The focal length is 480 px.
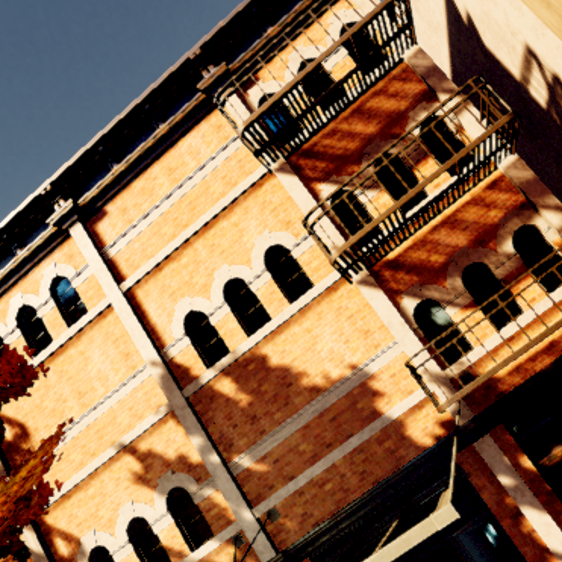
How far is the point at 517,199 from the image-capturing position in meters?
7.61

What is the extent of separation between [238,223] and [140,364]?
3260 millimetres

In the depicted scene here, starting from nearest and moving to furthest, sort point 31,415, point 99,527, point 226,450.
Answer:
point 226,450
point 99,527
point 31,415

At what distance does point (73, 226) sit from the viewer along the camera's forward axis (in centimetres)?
1078

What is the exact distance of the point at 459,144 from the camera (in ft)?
27.5

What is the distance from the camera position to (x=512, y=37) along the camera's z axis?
28.7 feet

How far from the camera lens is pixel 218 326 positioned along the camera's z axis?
916 centimetres

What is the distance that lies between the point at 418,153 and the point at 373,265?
2.07m

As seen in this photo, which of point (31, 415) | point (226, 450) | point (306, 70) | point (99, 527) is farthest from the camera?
point (31, 415)

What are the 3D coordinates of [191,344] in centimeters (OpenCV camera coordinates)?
(-161, 123, 929)

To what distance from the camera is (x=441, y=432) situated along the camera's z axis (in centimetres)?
717

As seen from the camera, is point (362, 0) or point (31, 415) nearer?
point (362, 0)

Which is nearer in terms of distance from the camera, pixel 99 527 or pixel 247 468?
pixel 247 468

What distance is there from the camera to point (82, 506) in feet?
30.8

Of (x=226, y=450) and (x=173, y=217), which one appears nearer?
(x=226, y=450)

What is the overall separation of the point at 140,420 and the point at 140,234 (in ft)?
11.9

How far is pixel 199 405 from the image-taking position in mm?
8938

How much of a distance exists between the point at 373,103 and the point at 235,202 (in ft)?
10.0

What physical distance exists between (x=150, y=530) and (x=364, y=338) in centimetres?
538

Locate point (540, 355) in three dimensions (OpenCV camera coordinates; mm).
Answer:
(3984, 1127, 6881)

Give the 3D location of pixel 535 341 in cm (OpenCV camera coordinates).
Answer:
(324, 76, 573)

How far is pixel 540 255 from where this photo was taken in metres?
7.41

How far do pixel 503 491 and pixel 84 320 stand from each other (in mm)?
8373
